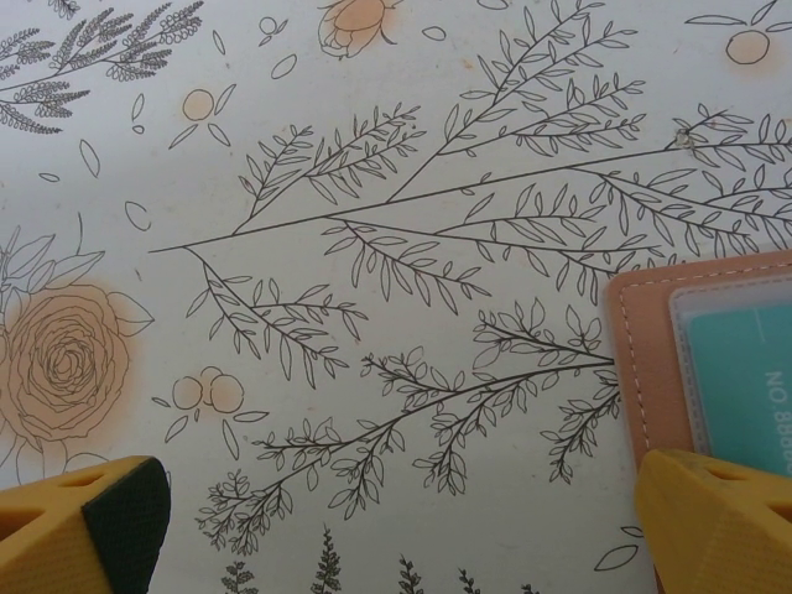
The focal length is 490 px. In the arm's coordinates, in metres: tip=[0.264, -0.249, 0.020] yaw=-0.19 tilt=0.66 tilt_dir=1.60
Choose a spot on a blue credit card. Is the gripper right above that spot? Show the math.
Blue credit card: at (740, 347)
Spot straight below the gripper: (411, 468)
Offset right in the image: about 0.067 m
Offset up in the image: about 0.024 m
Image right, in the arm's axes = (cos(yaw), sin(yaw)) = (cos(-0.19), sin(-0.19)) = (0.982, -0.189)
Image up, in the arm's axes = (-sin(yaw), cos(yaw)) = (0.189, 0.982)
Move = offset right * image right + offset up * image up = 0.067 * (0.982, -0.189) + 0.024 * (0.189, 0.982) = (0.070, 0.011) m
Target = tip + move = (0.264, -0.249) + (0.070, 0.011) = (0.334, -0.238) m
Distance to move = sqrt(0.070^2 + 0.011^2) = 0.071 m
Lined up (within 0.02 m)? 0.071 >= 0.02, so no
